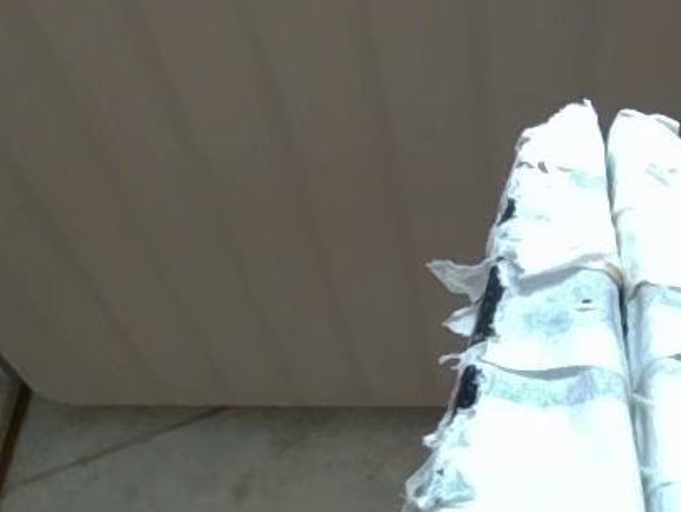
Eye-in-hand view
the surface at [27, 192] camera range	563 millimetres
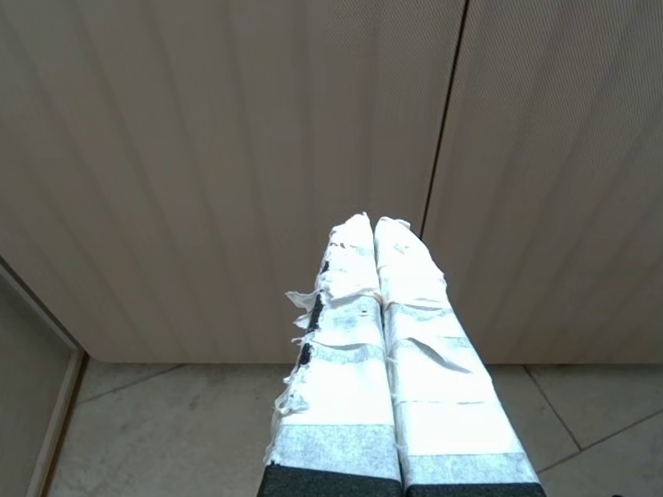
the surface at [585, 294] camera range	587 millimetres
